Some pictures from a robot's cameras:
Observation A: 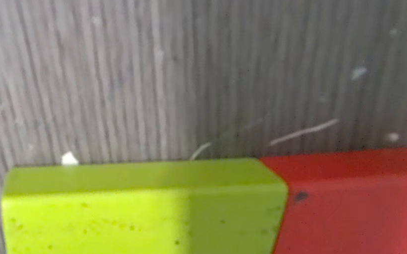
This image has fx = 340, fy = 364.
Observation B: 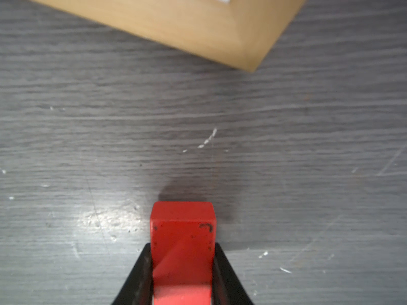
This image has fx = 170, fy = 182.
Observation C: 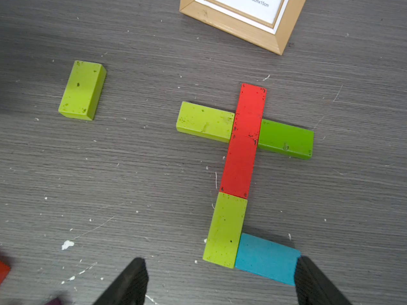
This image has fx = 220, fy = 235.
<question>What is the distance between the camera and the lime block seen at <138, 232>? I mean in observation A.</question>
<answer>around 6.6 cm</answer>
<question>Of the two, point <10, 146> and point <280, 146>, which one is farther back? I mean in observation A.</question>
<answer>point <280, 146></answer>
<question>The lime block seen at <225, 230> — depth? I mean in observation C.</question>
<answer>around 20.3 cm</answer>
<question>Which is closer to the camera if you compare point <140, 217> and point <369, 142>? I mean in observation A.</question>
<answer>point <140, 217></answer>
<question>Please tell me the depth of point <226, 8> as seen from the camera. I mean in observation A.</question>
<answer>around 7.6 cm</answer>
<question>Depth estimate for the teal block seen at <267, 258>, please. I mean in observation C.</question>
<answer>around 19.6 cm</answer>
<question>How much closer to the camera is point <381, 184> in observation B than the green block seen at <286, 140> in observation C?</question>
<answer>12.4 cm</answer>
